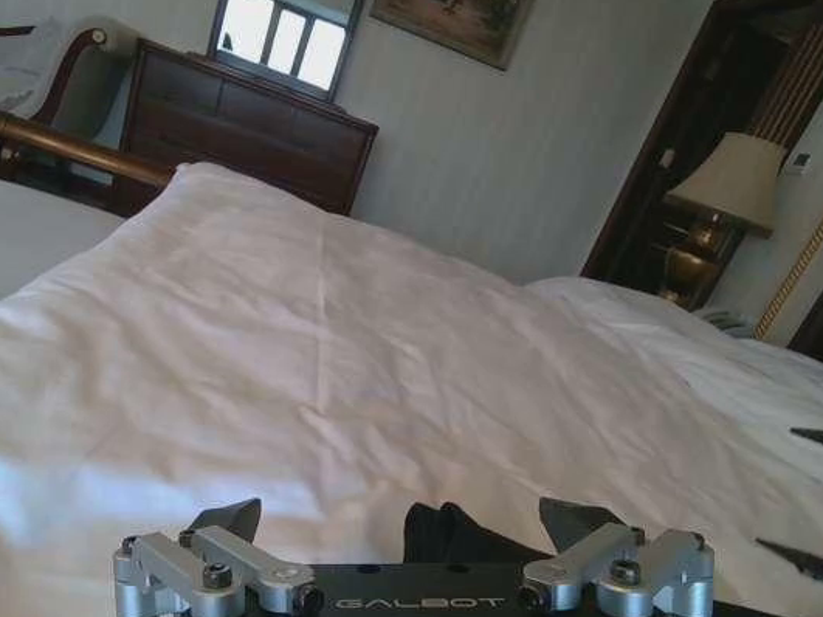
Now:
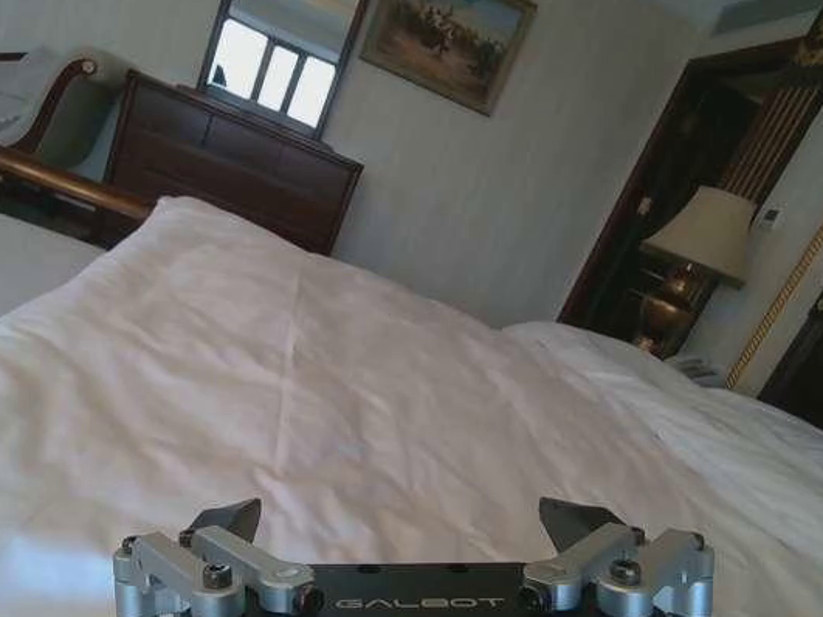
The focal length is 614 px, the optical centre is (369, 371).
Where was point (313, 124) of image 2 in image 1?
[326, 87]
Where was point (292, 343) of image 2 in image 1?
[322, 295]
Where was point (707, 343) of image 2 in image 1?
[734, 295]
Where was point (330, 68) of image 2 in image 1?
[339, 30]
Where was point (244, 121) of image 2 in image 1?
[255, 86]
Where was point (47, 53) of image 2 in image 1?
[55, 26]
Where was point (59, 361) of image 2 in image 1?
[103, 312]
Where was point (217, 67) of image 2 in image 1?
[226, 33]
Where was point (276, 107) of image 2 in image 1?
[287, 71]
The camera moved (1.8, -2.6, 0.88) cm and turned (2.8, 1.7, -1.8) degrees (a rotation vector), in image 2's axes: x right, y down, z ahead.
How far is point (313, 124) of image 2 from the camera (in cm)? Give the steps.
Match in image 1: (326, 87)
Lens distortion: small
With the camera's turn undone = (326, 87) rotated by (-2.8, -1.7, 1.8) degrees = (317, 121)
Shift in x = 317 - 313 = 4 px, too small to triangulate
Estimated depth ~ 333.1 cm
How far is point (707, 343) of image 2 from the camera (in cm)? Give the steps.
Match in image 1: (734, 295)
Lens distortion: small
With the camera's turn undone = (734, 295) rotated by (-2.8, -1.7, 1.8) degrees = (710, 337)
Shift in y = 337 - 343 = -6 px, too small to triangulate
Estimated depth ~ 262.0 cm
